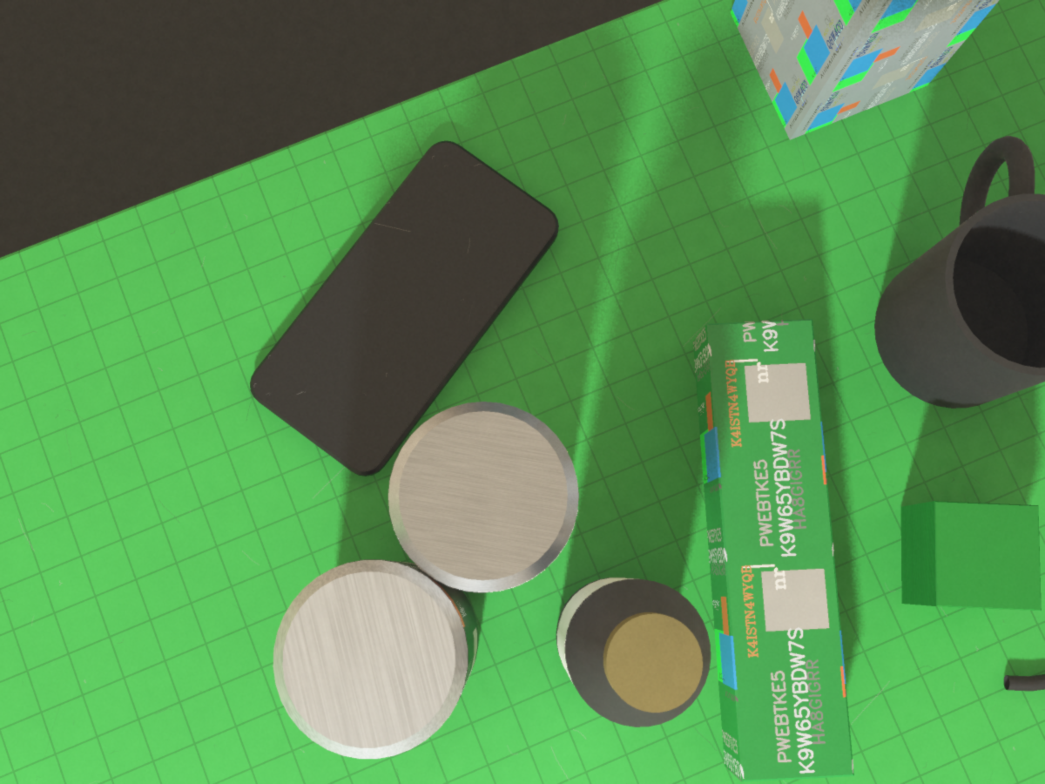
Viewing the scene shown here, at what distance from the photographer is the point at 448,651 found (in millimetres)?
385

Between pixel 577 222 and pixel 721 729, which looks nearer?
pixel 721 729

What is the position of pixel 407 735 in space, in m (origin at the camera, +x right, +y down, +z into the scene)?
(-0.038, 0.114, 0.380)

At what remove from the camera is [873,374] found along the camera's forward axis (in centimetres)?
52.4

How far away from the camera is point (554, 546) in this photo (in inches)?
15.41

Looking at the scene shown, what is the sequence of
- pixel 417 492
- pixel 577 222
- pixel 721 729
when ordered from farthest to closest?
pixel 577 222 > pixel 721 729 > pixel 417 492

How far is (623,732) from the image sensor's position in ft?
1.64

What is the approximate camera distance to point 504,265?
523 mm

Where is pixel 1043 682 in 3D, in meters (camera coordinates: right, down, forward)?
(0.226, 0.126, 0.497)

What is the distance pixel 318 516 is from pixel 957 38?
1.141ft

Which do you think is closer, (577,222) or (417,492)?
(417,492)

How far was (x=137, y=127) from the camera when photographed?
4.982 ft

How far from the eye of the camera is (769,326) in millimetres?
487

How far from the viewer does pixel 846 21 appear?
0.44 m

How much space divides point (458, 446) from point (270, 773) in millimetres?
198

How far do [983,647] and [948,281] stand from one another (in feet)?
0.57

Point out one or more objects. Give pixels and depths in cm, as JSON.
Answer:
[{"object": "can", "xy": [483, 496], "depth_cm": 39.3}, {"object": "mug", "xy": [983, 291], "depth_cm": 52.7}]

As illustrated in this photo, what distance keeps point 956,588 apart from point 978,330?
126 mm
